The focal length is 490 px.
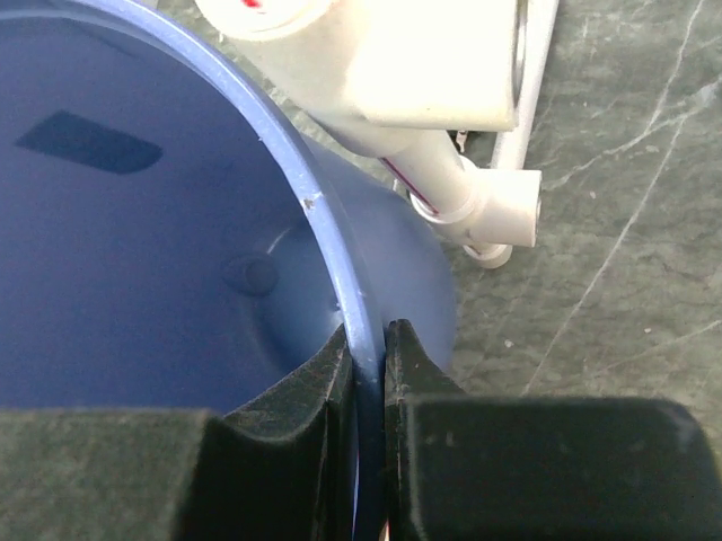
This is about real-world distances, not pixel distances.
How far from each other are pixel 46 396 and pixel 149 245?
0.088 metres

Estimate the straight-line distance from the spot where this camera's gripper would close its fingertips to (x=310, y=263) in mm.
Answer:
123

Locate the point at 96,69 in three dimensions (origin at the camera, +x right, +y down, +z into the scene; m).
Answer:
(-0.096, -0.074, 0.185)

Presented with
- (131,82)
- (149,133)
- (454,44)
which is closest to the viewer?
(454,44)

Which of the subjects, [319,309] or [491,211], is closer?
[491,211]

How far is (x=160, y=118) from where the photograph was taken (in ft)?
0.700

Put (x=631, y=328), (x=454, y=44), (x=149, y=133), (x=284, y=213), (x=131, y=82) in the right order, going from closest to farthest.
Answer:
1. (x=454, y=44)
2. (x=131, y=82)
3. (x=149, y=133)
4. (x=284, y=213)
5. (x=631, y=328)

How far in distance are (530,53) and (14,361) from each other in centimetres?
38.8

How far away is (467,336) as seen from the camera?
15.01 inches

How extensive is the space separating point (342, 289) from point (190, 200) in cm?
17.3

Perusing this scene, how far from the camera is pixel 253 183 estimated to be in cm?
24.8

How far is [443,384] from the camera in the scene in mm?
90

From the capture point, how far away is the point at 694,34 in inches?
13.81

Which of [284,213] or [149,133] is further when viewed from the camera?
[284,213]

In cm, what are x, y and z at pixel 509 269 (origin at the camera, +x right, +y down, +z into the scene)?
(11.7, 0.0, 37.7)

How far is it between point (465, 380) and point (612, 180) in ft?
0.623

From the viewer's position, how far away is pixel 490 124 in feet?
0.326

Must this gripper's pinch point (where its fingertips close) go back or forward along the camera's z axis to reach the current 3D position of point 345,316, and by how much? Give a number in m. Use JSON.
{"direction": "back", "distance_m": 0.037}

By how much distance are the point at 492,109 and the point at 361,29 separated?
0.096 feet

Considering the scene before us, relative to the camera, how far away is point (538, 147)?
38.3 centimetres

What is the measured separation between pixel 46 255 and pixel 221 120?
0.386 ft

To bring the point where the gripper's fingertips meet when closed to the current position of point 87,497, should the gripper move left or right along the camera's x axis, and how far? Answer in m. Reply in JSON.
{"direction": "left", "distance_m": 0.023}

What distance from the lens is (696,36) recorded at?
1.148 ft

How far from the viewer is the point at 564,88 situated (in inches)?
15.04

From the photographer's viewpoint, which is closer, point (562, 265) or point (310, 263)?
point (310, 263)

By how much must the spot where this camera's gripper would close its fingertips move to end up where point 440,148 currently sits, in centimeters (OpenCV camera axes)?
(2.1, -5.9, 1.5)

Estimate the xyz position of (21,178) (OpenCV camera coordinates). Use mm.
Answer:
(-152, -41, 230)
